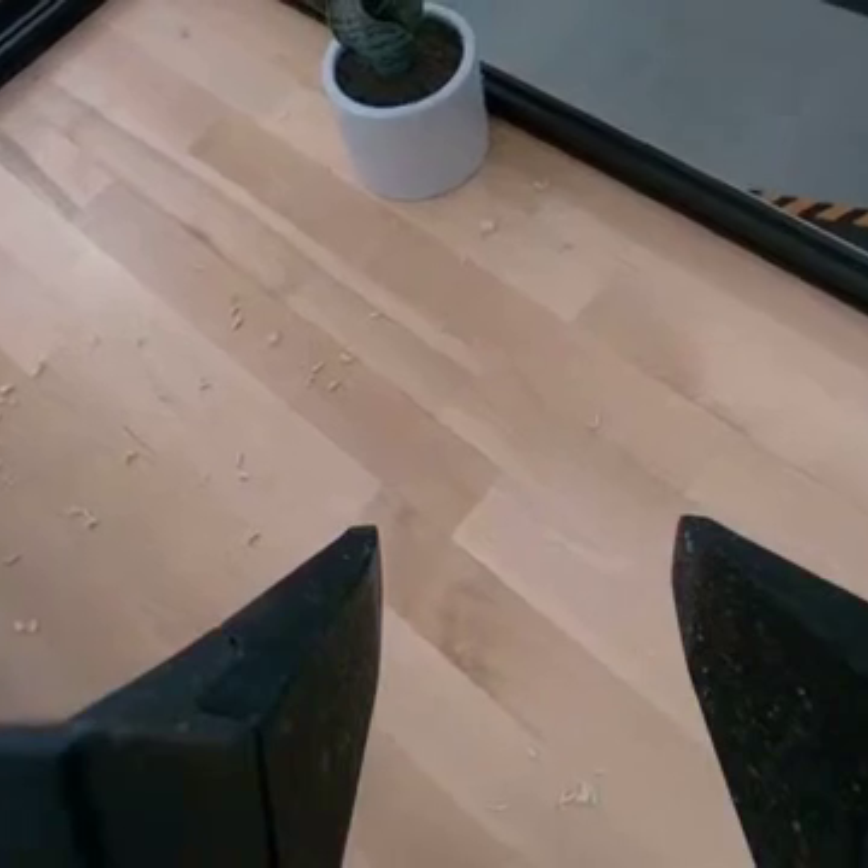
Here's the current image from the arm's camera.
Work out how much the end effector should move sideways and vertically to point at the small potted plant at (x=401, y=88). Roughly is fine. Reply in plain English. The horizontal and vertical correction to target the small potted plant at (x=401, y=88) is 0.04 m to the left and 0.08 m up.
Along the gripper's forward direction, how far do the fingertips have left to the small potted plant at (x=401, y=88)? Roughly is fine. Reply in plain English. The axial distance from the jaws to the small potted plant at (x=401, y=88) is 0.41 m.
